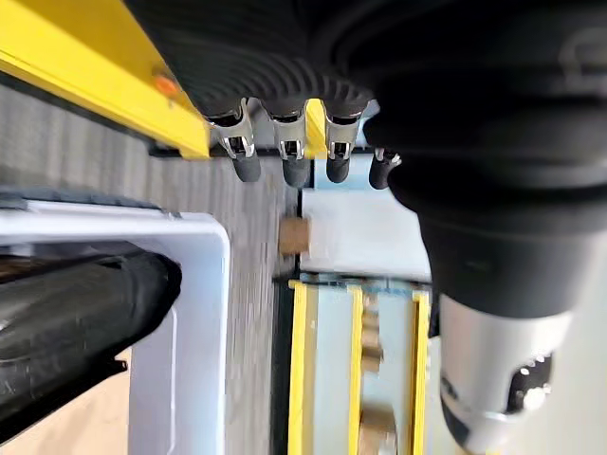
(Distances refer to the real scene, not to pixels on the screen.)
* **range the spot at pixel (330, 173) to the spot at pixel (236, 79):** 11.0 cm.
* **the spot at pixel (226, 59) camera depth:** 7.4 cm.
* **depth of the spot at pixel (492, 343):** 6.4 cm.
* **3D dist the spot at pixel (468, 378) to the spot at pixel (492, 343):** 1.1 cm.
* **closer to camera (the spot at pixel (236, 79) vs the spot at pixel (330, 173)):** The spot at pixel (236, 79).
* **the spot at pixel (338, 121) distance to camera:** 13.5 cm.
